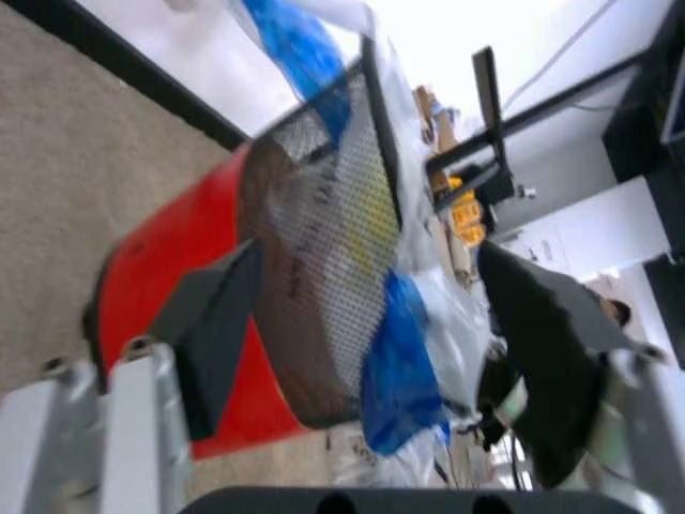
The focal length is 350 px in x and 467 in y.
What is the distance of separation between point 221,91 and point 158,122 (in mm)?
105

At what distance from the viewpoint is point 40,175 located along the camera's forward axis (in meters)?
0.382

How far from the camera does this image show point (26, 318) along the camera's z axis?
340 millimetres

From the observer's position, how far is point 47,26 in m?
0.417

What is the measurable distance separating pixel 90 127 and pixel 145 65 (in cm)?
10.5

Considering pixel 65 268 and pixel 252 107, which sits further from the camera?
pixel 252 107

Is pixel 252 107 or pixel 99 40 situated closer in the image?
pixel 99 40

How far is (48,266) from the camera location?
36.9 cm

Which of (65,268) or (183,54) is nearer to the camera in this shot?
(65,268)

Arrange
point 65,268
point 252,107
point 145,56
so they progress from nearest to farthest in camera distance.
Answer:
1. point 65,268
2. point 145,56
3. point 252,107

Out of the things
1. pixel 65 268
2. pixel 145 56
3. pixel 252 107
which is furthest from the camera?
pixel 252 107

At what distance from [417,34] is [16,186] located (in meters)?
0.579

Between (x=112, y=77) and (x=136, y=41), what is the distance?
0.059 meters

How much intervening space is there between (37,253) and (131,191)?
138 millimetres

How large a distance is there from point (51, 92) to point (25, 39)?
0.152 ft

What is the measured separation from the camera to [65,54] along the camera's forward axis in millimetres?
437

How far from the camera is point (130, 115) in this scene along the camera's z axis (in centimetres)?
50.5

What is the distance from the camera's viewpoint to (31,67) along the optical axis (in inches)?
15.67

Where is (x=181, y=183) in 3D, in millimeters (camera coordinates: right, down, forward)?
(-261, -90, 570)

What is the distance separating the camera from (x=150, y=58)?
496mm

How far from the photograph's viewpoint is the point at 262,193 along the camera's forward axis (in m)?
0.242

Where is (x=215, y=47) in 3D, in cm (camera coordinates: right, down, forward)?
(-18.3, -23.0, 51.0)

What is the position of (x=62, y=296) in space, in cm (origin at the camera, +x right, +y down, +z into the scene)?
(-30.1, 3.2, 37.4)
